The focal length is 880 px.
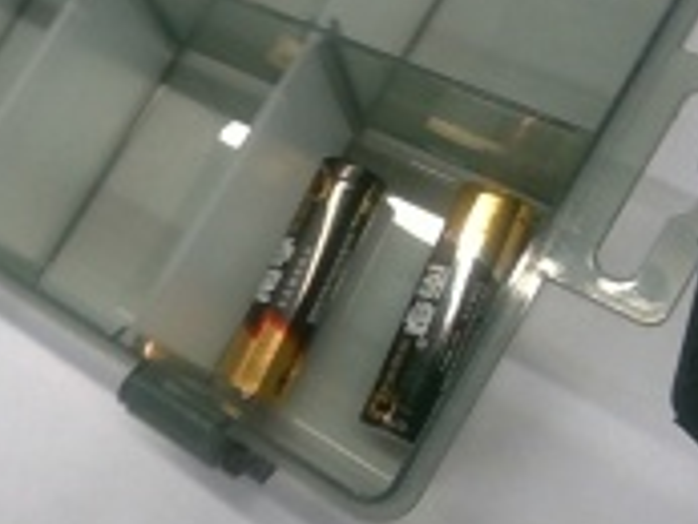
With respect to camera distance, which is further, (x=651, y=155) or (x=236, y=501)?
(x=236, y=501)

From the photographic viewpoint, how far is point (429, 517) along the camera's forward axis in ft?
0.544

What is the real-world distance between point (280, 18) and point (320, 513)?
0.092 m

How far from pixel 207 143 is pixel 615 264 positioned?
0.300ft

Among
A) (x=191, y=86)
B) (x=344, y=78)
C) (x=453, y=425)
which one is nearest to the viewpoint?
(x=453, y=425)

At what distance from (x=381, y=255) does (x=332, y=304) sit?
0.014 m

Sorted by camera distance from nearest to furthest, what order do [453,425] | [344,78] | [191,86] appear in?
[453,425] < [344,78] < [191,86]

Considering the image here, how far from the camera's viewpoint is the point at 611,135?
14.0 centimetres

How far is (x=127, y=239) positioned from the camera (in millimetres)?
190

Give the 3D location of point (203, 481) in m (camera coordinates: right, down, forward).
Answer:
(-0.029, 0.044, 0.173)

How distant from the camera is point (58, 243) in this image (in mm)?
190

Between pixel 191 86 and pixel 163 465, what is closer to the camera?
pixel 163 465

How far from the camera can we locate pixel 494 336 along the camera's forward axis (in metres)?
0.135

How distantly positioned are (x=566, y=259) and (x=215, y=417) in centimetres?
5.9

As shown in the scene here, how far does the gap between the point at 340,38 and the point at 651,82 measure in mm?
48

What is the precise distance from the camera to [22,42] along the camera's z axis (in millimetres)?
211

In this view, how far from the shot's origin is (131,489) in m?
0.175

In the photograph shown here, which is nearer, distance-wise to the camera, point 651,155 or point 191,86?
point 651,155

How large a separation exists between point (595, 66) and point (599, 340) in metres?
0.055

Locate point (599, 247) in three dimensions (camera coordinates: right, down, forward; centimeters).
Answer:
(3.6, -0.2, 14.0)

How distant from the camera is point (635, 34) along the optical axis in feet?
0.607

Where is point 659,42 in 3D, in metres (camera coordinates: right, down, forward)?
(0.045, -0.033, 0.142)

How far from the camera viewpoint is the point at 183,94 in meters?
0.196
